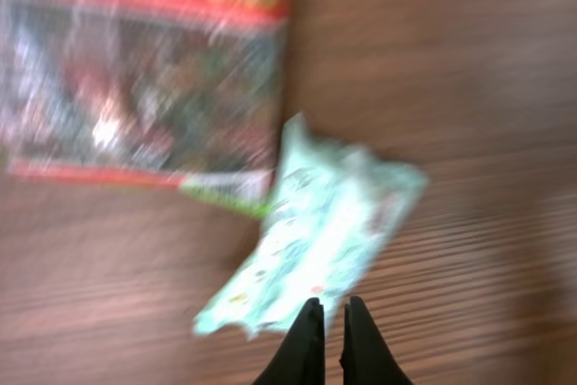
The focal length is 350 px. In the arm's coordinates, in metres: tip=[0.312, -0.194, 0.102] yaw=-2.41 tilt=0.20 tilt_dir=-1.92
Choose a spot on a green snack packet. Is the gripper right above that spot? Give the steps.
Green snack packet: pixel (346, 194)
Going straight down, the gripper lands at: (300, 188)
Gap right in the picture ≈ 0.026 m
Gap up in the picture ≈ -0.003 m
Picture right, in the arm's axes = (cos(yaw), sin(yaw)) = (cos(-2.41), sin(-2.41)) = (-0.744, -0.668)
Picture up, in the arm's axes = (-sin(yaw), cos(yaw)) = (0.668, -0.744)
Move = gap right × picture right + gap up × picture up = 0.026 × (-0.744, -0.668) + (-0.003) × (0.668, -0.744) = (-0.021, -0.015) m
Target = tip + move = (0.312, -0.194) + (-0.021, -0.015) = (0.291, -0.209) m
Length of the move = √((-0.021)² + (-0.015)²) = 0.026 m
Lined up (within 0.02 m)? 0.026 ≥ 0.02, so no
